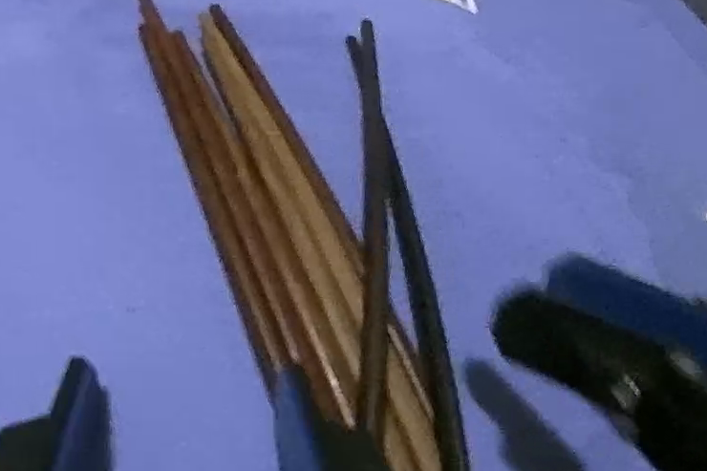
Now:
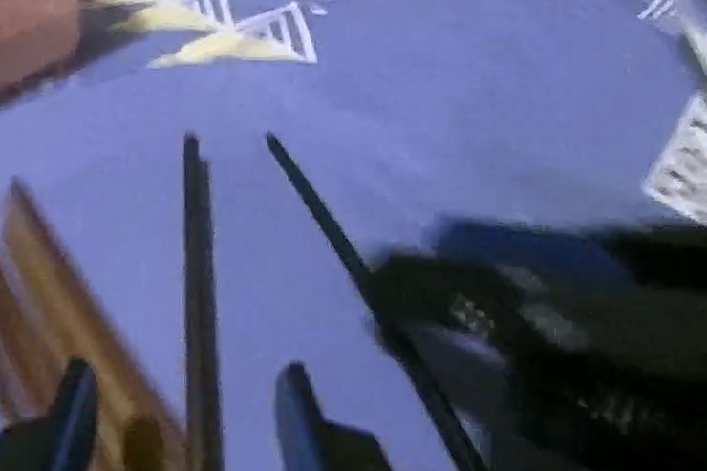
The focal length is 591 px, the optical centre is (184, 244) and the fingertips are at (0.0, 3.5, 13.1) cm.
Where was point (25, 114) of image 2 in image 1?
out of view
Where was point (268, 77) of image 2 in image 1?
[436, 9]
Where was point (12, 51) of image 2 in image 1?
out of view
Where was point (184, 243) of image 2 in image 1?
[362, 99]
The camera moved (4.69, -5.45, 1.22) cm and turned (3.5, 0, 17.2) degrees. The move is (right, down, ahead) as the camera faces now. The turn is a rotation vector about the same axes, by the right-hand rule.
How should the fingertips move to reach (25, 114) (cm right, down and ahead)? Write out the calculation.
Same point in image 1: out of view, so can't triangulate
Estimated depth ≈ 23.3 cm
Right of the camera ≈ -6.6 cm
Down from the camera ≈ -5.4 cm
Offset = (right, down, depth) − fingertips = (-6.6, -5.4, 23.3) − (0.0, 3.5, 13.1) = (-6.6, -8.9, 10.2) cm
Would the fingertips close on that exact spot? no
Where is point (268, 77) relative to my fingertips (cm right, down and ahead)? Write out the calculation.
Same point in image 1: (436, 9)
Lens distortion: too large to triangulate
Estimated depth ≈ 23.7 cm
Right of the camera ≈ 3.5 cm
Down from the camera ≈ -6.9 cm
Offset = (right, down, depth) − fingertips = (3.5, -6.9, 23.7) − (0.0, 3.5, 13.1) = (3.5, -10.4, 10.6) cm
Would the fingertips close on that exact spot? no
